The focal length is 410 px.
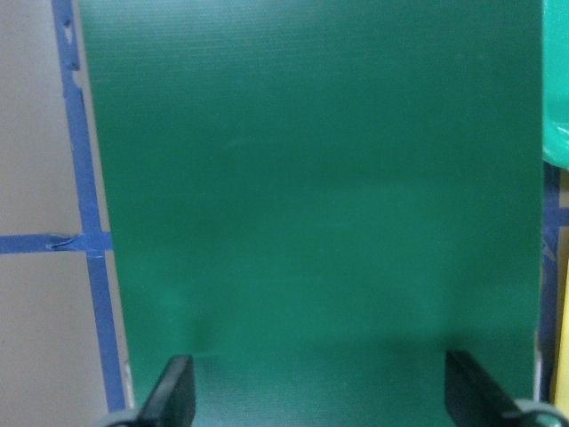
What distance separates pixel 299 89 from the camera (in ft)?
0.447

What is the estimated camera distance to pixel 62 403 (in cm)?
23.2

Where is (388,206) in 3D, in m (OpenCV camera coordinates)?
(0.035, -0.002, 0.141)

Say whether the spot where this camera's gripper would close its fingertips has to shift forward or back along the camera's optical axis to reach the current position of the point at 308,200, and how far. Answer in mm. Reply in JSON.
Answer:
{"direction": "back", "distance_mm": 19}

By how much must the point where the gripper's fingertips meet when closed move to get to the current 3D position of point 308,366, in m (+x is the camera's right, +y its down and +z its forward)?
(-0.004, -0.002, -0.010)

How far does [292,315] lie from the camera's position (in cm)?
14.7

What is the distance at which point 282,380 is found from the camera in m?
0.151

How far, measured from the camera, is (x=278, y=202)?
0.464ft

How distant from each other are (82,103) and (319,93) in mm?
134

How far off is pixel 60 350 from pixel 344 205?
0.185 metres

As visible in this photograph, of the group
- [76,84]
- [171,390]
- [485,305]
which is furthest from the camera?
[76,84]

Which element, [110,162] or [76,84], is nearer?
[110,162]

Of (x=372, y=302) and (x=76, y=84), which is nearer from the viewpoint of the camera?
(x=372, y=302)

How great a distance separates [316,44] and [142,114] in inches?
2.41

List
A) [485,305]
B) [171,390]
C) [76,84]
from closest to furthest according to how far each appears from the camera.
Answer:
[171,390] → [485,305] → [76,84]

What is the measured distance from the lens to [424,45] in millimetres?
134

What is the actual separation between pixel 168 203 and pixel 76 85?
0.357 feet

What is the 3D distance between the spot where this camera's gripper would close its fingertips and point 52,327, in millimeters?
154

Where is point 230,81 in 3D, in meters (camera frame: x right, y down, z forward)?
(-0.018, -0.043, 0.136)

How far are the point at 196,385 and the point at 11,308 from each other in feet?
0.453

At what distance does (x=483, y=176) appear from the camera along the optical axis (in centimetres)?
13.9

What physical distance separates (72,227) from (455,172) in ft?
0.613

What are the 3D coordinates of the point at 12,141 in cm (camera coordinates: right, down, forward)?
(-14.0, -3.7, 21.0)

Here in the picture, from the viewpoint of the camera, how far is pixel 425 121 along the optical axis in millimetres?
137

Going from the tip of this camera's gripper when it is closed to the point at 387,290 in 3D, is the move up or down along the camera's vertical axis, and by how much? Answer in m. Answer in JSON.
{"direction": "up", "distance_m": 0.031}

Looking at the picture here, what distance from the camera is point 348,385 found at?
0.496ft
